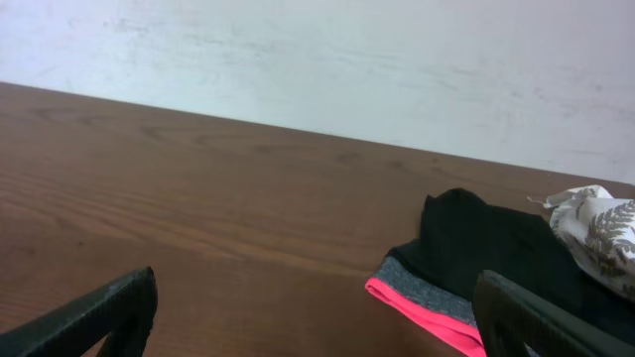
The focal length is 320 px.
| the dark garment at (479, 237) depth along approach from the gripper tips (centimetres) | 21 |
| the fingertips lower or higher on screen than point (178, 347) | higher |
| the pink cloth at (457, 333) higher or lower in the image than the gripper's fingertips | lower |
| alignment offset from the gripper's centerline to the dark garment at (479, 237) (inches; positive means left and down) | [-7, 5] |
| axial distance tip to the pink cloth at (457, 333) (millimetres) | 121 |
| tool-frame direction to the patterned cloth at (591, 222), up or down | down |
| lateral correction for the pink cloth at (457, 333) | right |
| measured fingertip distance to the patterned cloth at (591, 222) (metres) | 0.36 |
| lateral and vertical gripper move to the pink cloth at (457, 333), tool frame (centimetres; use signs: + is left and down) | [-12, 16] |
